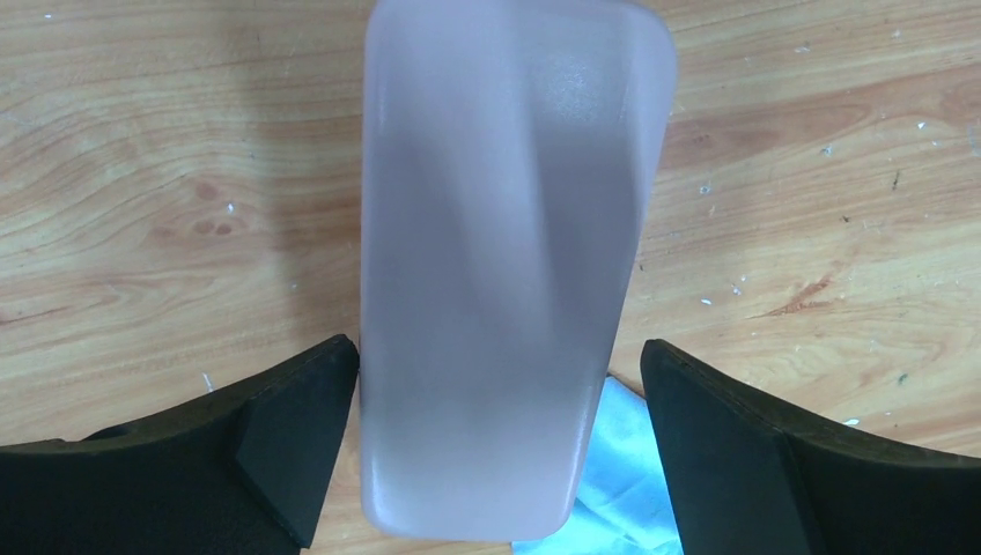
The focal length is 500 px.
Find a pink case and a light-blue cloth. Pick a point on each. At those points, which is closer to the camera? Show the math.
Pink case: at (519, 87), depth ≈ 10.6 cm
Light-blue cloth: at (621, 520), depth ≈ 19.4 cm
Comparison: 10.6 < 19.4
Closer: pink case
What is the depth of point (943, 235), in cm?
17.0
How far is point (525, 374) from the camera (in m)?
0.131
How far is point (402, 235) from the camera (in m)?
0.115
